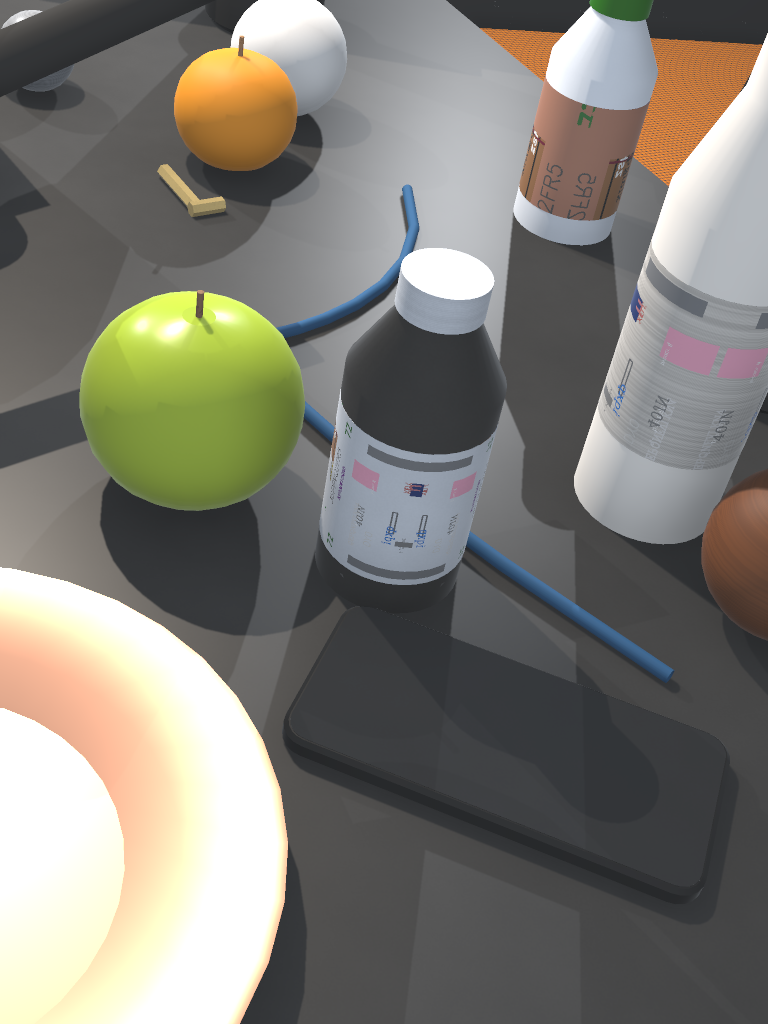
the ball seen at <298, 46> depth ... 0.710 m
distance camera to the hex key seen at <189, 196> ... 0.661 m
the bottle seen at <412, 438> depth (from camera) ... 0.421 m
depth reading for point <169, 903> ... 0.366 m
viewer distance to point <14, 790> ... 0.392 m
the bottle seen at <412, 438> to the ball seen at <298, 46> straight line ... 0.374 m
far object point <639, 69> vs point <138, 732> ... point <639, 69>
